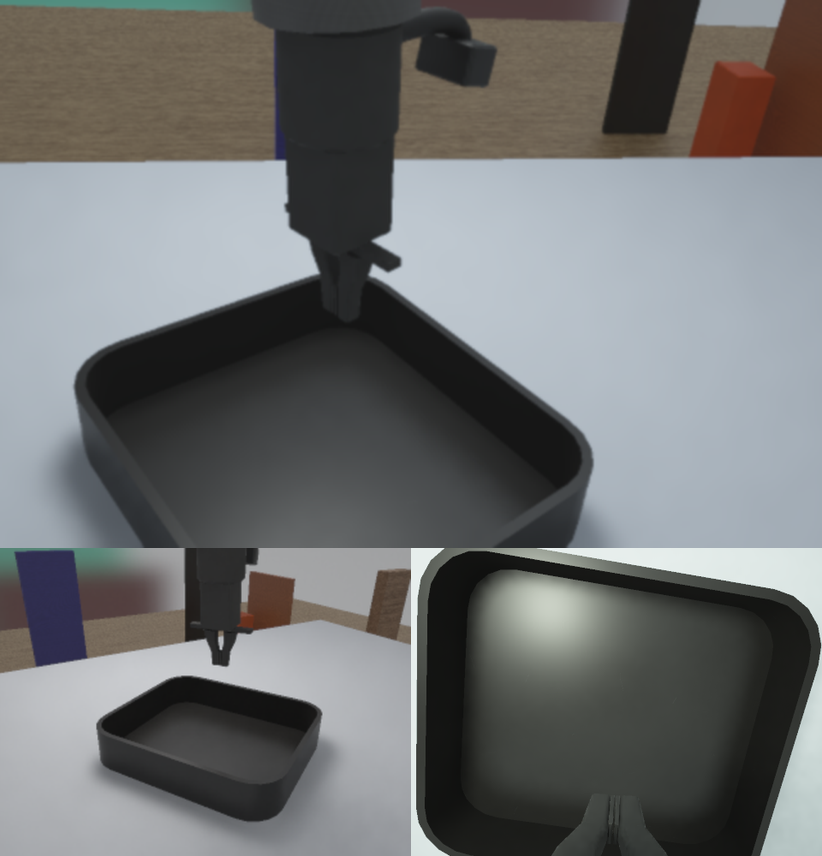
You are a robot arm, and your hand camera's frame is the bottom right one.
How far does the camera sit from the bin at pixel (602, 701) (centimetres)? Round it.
~26 centimetres.

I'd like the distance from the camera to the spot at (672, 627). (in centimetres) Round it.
~25 centimetres.

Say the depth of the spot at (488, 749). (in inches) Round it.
~11 inches.

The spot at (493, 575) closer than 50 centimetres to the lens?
Yes.

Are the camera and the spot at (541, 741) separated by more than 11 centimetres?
Yes.

